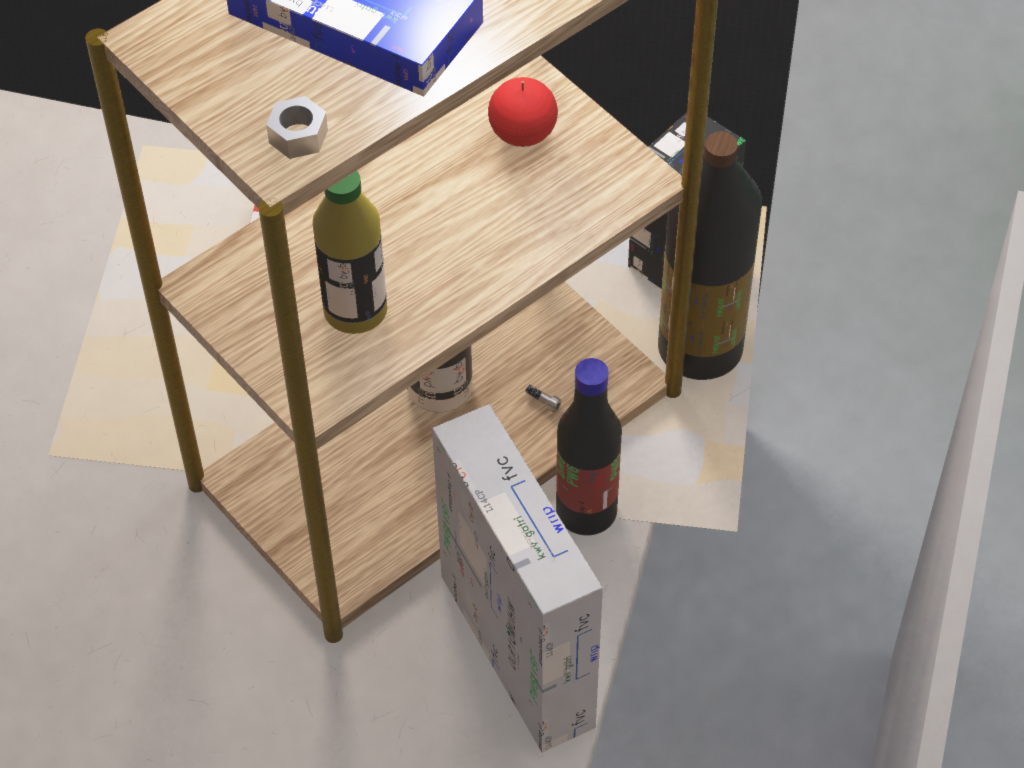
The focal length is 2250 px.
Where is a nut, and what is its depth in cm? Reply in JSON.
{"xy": [295, 116], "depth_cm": 164.7}
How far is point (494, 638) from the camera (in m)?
2.04
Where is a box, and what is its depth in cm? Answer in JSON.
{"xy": [517, 577], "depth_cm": 187.2}
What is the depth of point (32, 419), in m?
2.27
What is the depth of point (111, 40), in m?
1.71
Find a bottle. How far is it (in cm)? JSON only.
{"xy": [588, 454], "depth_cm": 206.7}
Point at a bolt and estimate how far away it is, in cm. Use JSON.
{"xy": [544, 398], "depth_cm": 223.9}
